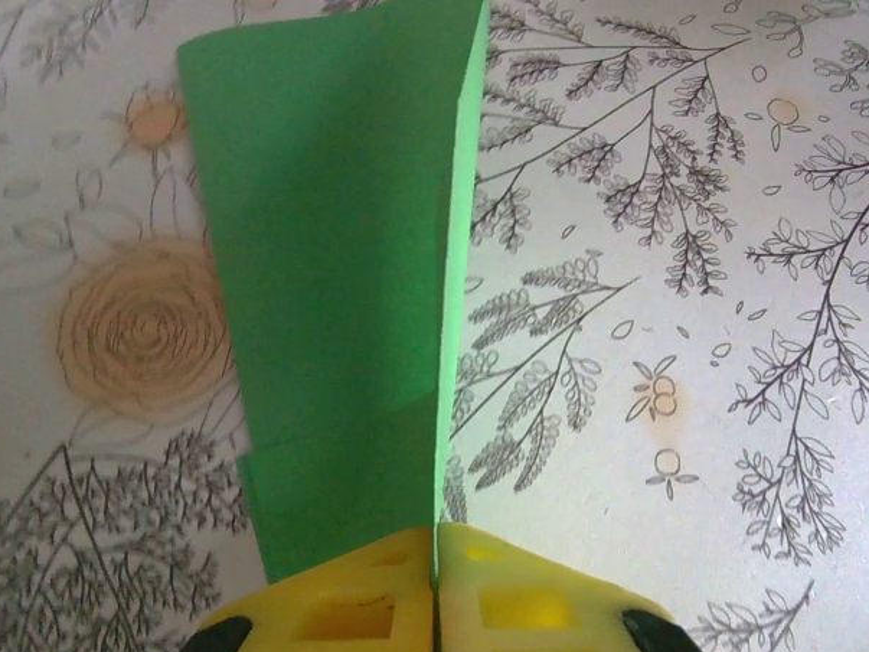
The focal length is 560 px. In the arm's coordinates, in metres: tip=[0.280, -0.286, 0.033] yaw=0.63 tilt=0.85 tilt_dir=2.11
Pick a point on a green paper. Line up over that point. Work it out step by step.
Green paper: at (336, 123)
Going straight down, the gripper lands at: (428, 556)
Error right in the picture ≈ -0.022 m
Error up in the picture ≈ 0.100 m
Picture right, in the arm's axes = (cos(yaw), sin(yaw)) = (cos(0.63), sin(0.63)) = (0.808, 0.589)
Picture up, in the arm's axes = (-sin(yaw), cos(yaw)) = (-0.589, 0.808)
Move = error right · picture right + error up · picture up = -0.022 · (0.808, 0.589) + 0.100 · (-0.589, 0.808) = (-0.077, 0.068) m
Target = tip + move = (0.280, -0.286) + (-0.077, 0.068) = (0.203, -0.218) m
Length of the move = √((-0.077)² + 0.068²) = 0.103 m
Lined up to begin with (within 0.02 m)? 0.103 ≥ 0.02, so no
